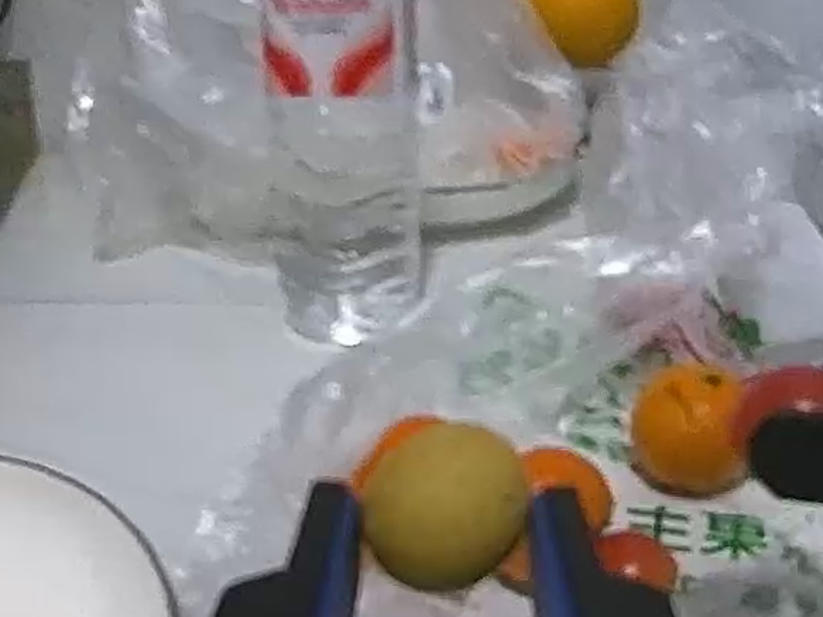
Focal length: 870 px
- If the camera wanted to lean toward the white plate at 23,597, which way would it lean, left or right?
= left
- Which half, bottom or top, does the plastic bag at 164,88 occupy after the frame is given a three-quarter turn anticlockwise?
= top
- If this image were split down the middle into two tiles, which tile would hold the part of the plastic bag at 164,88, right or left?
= left
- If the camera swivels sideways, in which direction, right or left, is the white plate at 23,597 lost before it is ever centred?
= right
